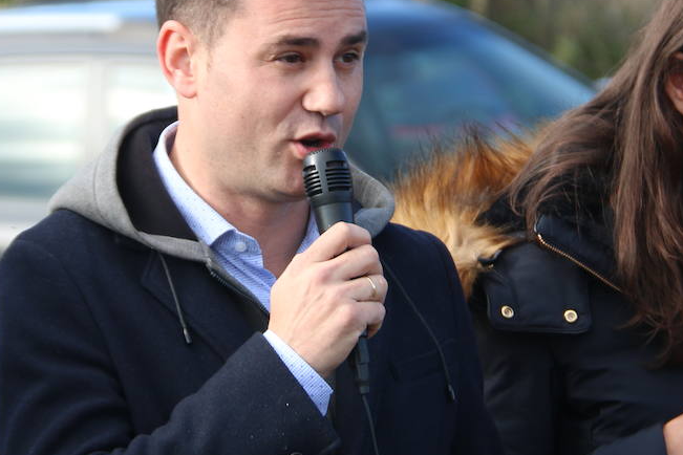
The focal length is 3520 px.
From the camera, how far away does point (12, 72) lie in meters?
15.9

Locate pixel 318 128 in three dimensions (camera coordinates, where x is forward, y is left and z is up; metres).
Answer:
(4.72, 0.03, 0.13)

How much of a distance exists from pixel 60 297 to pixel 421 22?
11.2 meters

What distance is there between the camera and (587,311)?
18.3 feet

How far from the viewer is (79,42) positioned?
15.6m

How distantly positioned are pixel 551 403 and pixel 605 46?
23.2 meters

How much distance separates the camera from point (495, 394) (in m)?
5.69

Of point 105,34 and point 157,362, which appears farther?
point 105,34

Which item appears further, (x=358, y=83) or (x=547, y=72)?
(x=547, y=72)

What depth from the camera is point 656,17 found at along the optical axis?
5872 millimetres

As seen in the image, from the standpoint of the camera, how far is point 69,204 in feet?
16.0

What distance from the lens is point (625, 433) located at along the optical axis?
18.4 feet

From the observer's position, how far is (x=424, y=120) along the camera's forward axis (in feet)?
48.4

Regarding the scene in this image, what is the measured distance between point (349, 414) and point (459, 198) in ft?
4.09

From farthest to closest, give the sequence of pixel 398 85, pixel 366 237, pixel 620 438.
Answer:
1. pixel 398 85
2. pixel 620 438
3. pixel 366 237

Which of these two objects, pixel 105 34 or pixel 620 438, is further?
pixel 105 34

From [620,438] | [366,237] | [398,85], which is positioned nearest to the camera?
[366,237]

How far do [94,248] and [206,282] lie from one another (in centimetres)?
16

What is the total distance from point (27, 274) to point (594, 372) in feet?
4.06

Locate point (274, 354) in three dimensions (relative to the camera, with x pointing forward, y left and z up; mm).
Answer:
(4411, 84, -160)

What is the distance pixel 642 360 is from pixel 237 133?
3.58 feet

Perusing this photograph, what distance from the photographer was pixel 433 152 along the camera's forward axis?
624 cm

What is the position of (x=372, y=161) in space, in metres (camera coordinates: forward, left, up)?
(14.18, -0.13, 0.26)
